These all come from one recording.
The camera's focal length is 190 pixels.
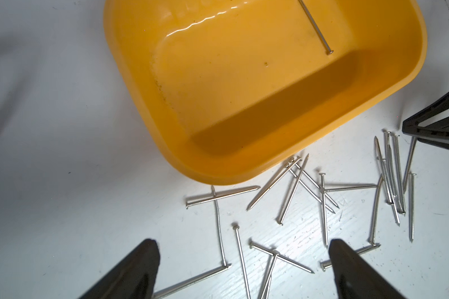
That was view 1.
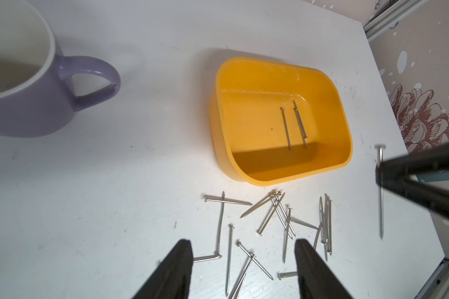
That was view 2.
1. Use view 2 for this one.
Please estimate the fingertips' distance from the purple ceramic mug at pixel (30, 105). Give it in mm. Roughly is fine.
Approx. 168 mm.
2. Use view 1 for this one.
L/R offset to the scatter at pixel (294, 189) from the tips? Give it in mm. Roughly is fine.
Right 50 mm.
